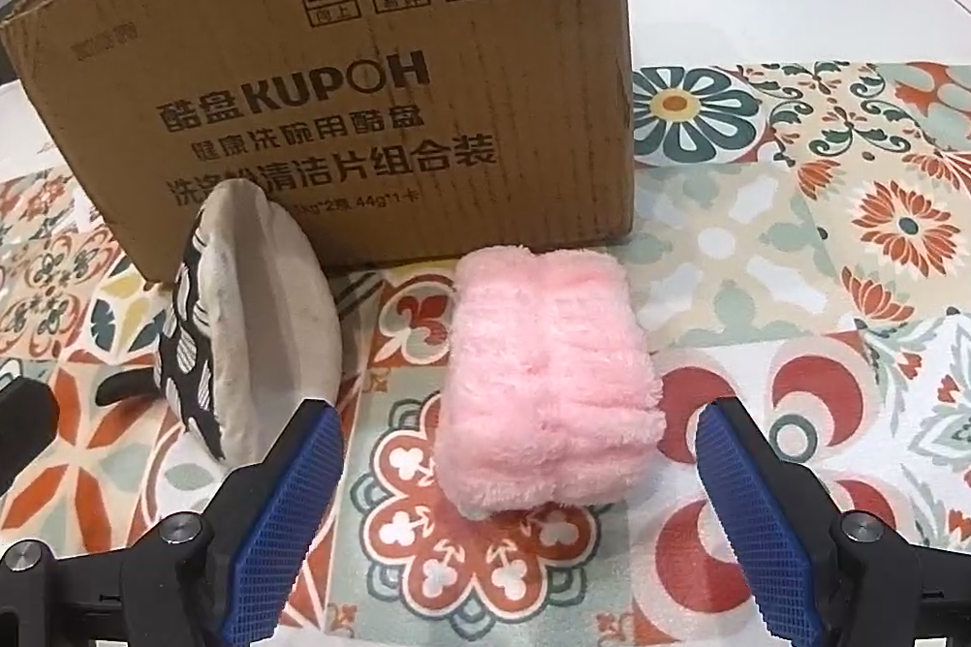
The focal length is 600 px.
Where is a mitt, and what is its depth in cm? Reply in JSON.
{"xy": [258, 325], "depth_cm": 17.7}
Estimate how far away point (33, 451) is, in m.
0.102
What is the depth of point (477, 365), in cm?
14.3
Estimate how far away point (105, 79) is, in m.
0.172
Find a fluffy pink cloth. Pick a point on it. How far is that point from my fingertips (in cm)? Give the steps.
Where the fingertips would meet: at (524, 411), depth ≈ 12.9 cm
Fluffy pink cloth: at (548, 388), depth ≈ 13.9 cm
Forward = object depth - fingertip depth = 13.9 - 12.9 = 1.0 cm
Right of the fingertips ≈ 0.6 cm
Down from the fingertips ≈ -0.3 cm
Total distance = sqrt(forward^2 + right^2 + down^2) = sqrt(1.0^2 + 0.6^2 + (-0.3)^2) = 1.2 cm
